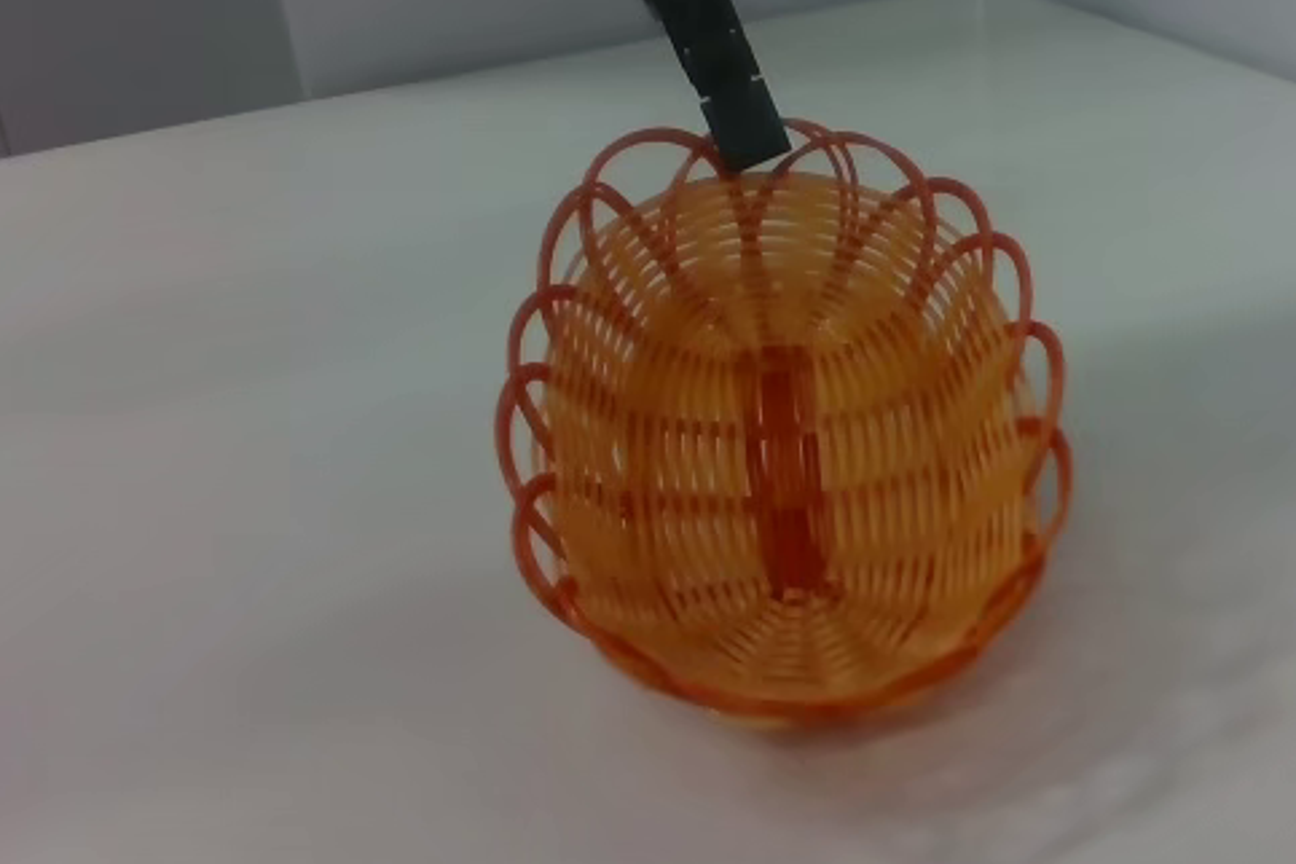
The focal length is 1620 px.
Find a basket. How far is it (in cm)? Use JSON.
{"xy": [795, 438], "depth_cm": 38.6}
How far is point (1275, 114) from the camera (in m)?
0.711
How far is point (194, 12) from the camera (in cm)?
120.5
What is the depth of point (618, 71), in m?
0.866
